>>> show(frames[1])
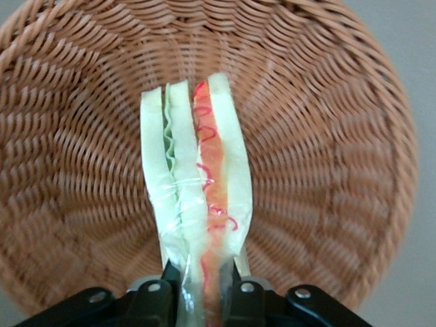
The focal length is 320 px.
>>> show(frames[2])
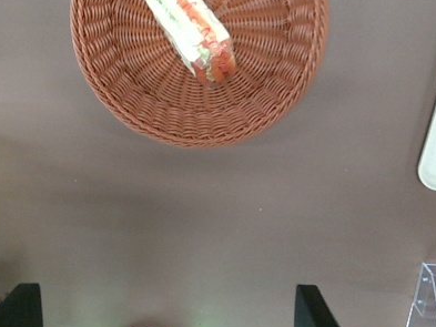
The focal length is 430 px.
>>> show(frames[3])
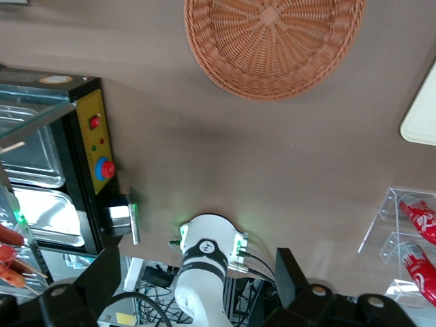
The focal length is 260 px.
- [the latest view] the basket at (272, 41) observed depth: 50.2 cm
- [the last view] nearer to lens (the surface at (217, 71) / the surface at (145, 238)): the surface at (217, 71)
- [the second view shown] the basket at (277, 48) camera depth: 54.2 cm
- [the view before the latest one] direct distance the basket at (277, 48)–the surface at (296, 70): 4.4 cm
